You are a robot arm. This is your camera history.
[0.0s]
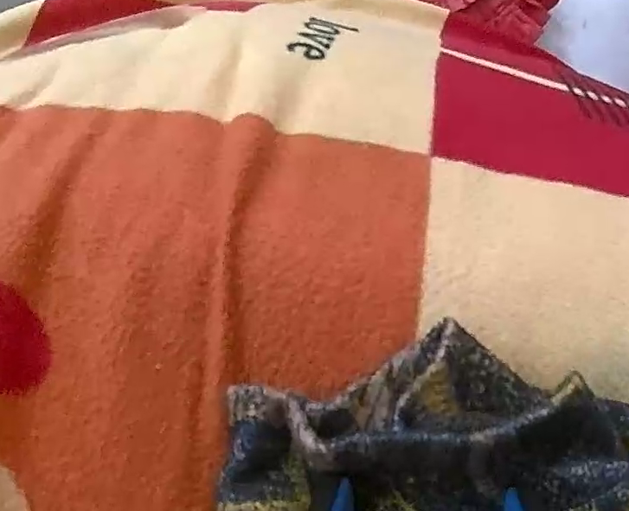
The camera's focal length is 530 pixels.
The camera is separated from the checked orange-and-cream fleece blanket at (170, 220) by five inches.
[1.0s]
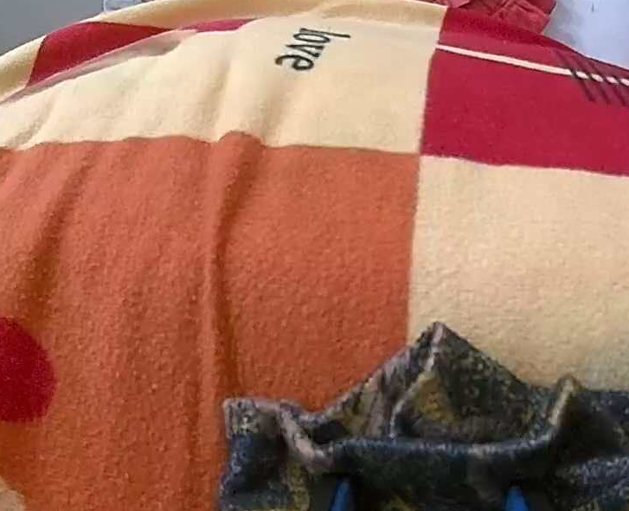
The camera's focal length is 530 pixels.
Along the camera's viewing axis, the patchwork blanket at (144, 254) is six inches out.
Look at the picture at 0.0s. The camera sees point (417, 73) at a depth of nine inches.
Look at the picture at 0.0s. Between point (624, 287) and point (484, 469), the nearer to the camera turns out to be point (484, 469).
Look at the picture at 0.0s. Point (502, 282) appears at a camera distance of five inches.
